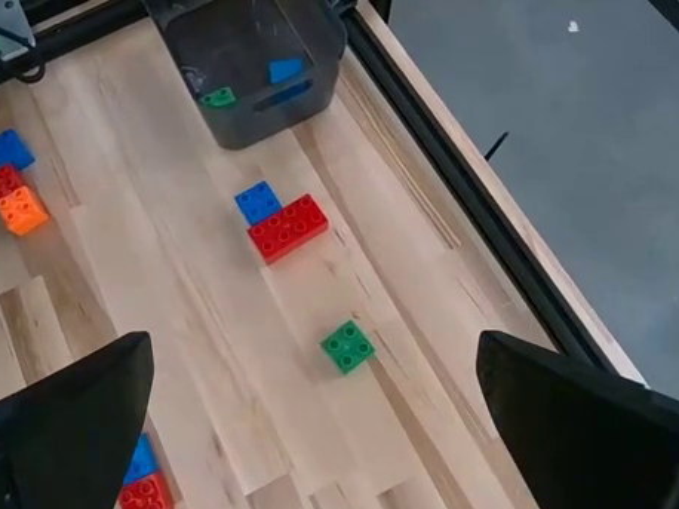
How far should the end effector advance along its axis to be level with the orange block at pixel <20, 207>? 0.33 m
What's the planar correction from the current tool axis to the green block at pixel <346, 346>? right: 0.04 m and down: 0.14 m
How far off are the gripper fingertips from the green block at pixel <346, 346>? 0.28 m
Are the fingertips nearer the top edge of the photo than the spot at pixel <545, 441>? yes
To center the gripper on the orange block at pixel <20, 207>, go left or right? left
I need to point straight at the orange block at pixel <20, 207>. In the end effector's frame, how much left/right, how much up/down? left: 0.24 m and down: 0.05 m
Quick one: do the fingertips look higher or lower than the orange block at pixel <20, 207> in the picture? lower
